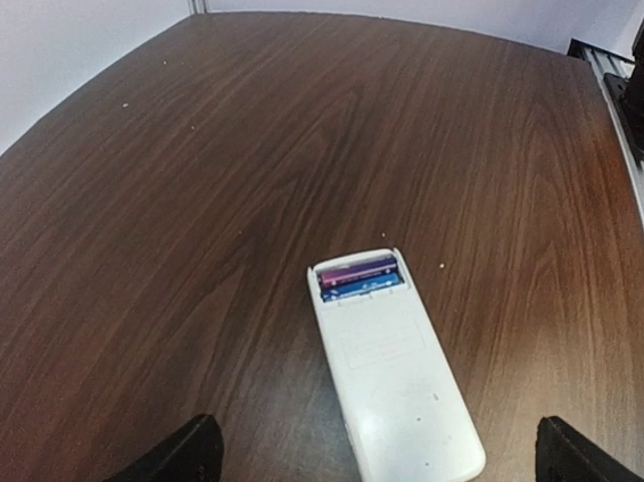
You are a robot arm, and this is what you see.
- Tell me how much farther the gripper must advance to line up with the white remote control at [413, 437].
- About 3.9 centimetres.
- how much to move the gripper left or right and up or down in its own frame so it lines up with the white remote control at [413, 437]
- Right: 1.5 centimetres / down: 5.0 centimetres.
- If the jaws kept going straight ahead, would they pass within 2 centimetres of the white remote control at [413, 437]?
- No.
